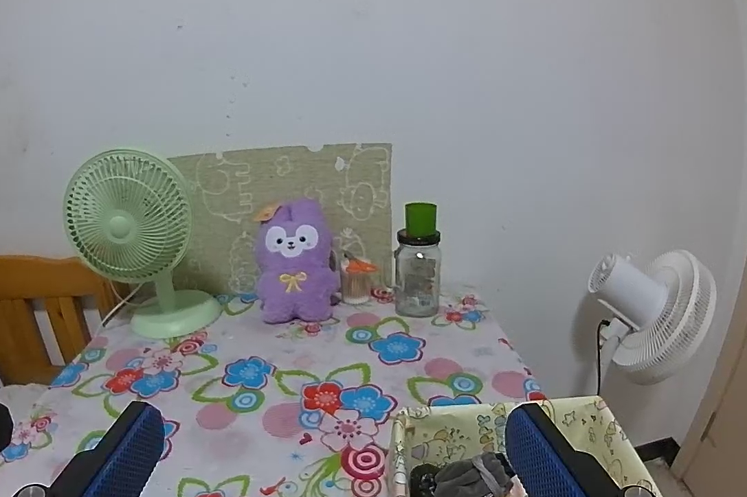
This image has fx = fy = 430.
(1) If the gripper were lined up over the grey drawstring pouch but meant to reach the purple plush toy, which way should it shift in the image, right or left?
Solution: left
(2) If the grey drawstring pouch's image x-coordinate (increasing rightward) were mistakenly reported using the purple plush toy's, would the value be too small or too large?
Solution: too small
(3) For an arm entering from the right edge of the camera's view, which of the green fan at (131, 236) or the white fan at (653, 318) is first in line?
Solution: the white fan
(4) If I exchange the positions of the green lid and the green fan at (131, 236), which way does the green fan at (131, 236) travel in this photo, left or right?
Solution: right
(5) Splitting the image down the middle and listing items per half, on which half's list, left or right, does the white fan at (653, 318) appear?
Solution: right
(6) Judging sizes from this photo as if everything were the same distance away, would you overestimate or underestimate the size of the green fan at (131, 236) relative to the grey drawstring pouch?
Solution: underestimate
